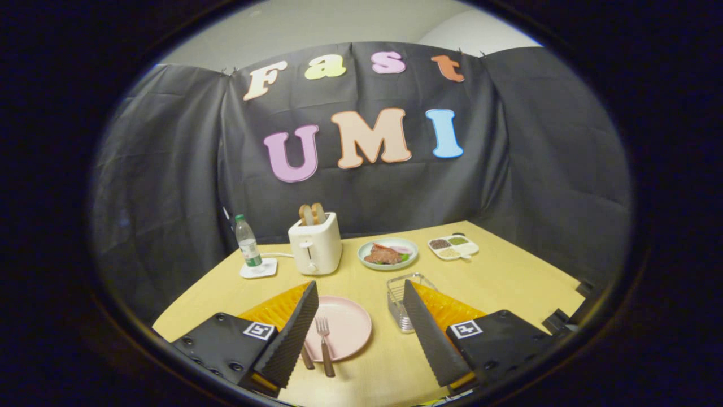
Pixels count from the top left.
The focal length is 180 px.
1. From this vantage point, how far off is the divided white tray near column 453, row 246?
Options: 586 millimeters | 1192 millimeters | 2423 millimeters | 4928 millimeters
586 millimeters
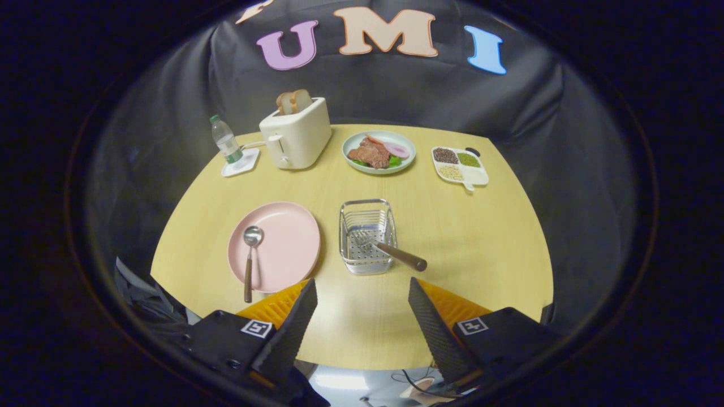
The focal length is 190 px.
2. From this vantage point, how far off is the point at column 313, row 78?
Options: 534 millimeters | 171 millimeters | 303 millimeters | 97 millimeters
534 millimeters
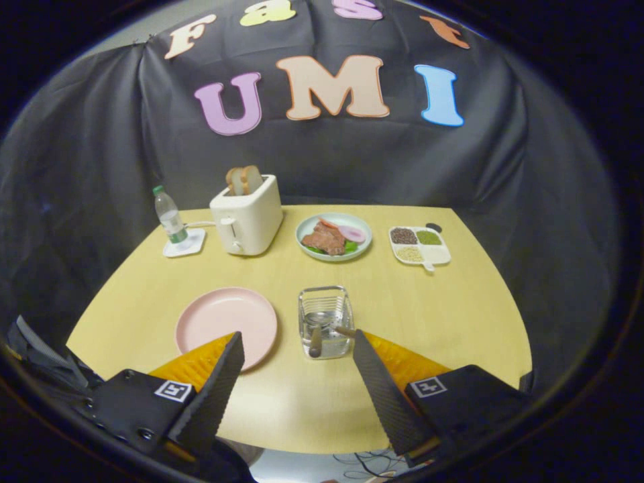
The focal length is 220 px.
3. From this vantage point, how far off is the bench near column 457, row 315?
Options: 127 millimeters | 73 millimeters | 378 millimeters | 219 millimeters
378 millimeters
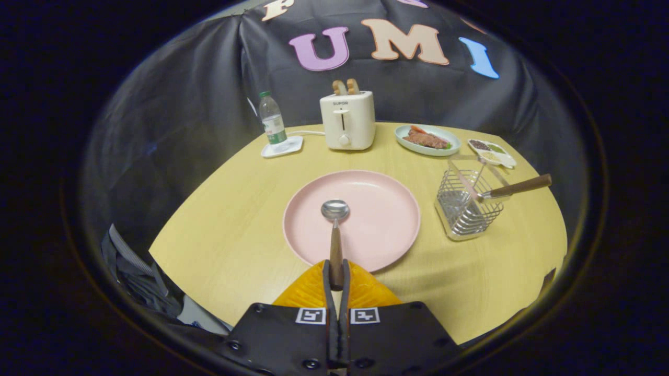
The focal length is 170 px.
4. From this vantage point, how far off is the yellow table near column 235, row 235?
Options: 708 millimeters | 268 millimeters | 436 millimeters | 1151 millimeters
268 millimeters
